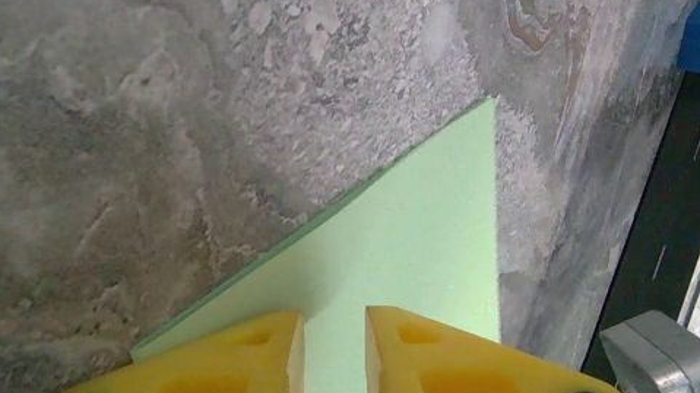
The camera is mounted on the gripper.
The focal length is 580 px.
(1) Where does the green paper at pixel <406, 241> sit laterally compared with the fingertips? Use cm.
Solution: right by 1.7 cm
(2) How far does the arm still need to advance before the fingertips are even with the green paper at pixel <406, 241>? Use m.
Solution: 0.031 m
